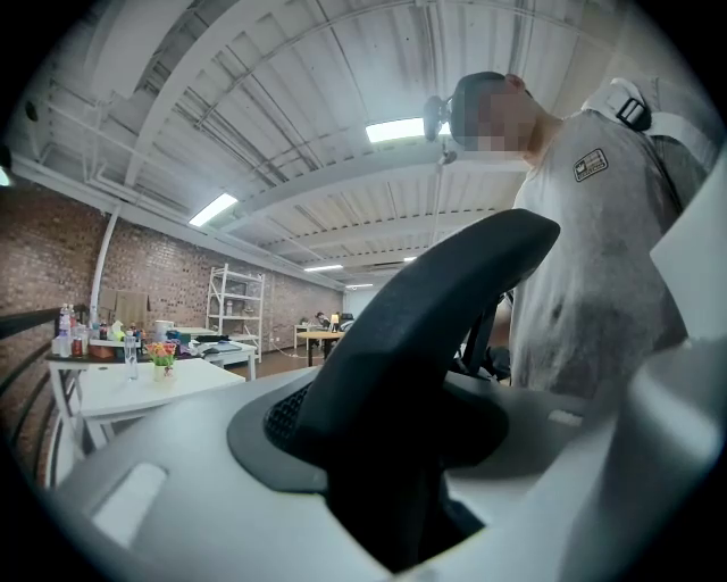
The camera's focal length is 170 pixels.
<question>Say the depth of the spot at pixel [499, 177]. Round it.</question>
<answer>The range from the camera to the spot at pixel [499, 177] is 1.9 meters.</answer>
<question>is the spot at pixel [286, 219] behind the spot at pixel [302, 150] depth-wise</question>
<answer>Yes.</answer>
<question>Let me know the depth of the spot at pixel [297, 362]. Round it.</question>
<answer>The estimated depth of the spot at pixel [297, 362] from the camera is 3.7 meters.</answer>
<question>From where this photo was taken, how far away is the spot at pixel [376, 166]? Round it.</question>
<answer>Looking through the camera, the spot at pixel [376, 166] is about 1.7 meters away.</answer>
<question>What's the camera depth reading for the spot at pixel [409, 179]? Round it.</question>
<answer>The z-distance from the camera to the spot at pixel [409, 179] is 2.2 meters.</answer>
